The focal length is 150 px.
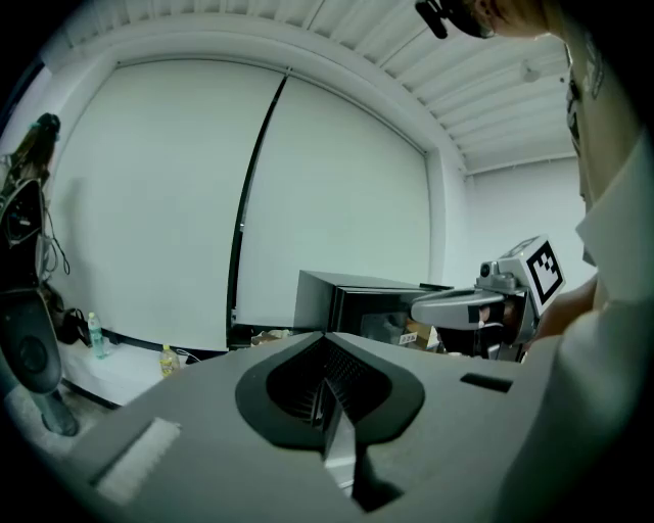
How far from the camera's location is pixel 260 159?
78.4 centimetres

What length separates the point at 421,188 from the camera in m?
1.426

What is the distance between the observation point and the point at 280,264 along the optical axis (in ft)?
2.860

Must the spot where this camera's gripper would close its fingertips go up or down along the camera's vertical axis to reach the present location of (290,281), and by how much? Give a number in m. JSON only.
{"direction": "down", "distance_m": 0.085}

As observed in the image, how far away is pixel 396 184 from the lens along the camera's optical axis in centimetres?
125.5

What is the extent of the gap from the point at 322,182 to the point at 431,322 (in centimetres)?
100.3

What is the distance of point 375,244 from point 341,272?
14.17 inches

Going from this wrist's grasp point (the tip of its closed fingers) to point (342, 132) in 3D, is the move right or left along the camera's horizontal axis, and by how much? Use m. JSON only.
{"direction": "right", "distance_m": 0.144}

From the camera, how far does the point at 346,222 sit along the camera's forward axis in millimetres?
1042

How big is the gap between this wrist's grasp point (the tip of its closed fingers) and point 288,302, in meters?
0.842

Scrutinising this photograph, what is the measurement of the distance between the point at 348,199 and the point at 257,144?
0.690m

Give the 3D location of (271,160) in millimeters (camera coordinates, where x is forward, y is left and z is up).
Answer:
(815, 312, 584)

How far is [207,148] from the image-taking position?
2.027 feet

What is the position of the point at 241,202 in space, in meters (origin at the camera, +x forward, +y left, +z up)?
(0.742, 0.434, 0.294)

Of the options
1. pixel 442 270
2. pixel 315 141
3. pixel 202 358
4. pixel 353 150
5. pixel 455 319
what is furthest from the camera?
pixel 442 270

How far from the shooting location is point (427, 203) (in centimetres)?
146.9

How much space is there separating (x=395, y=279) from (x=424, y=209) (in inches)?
33.37

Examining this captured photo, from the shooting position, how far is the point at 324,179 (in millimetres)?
963

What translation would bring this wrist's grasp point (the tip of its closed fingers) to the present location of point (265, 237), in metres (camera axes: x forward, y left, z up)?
(0.723, 0.334, 0.169)

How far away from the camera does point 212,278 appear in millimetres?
682

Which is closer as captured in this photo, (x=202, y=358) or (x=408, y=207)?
(x=202, y=358)

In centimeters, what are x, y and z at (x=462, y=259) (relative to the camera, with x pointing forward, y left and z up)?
(152.2, -170.2, -2.4)

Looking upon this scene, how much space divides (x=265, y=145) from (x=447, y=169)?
1963mm

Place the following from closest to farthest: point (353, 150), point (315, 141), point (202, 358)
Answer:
point (202, 358), point (315, 141), point (353, 150)

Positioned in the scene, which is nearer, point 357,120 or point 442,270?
point 357,120

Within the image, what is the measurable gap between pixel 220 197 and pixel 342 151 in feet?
2.933

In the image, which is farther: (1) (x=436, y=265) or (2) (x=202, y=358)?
(1) (x=436, y=265)
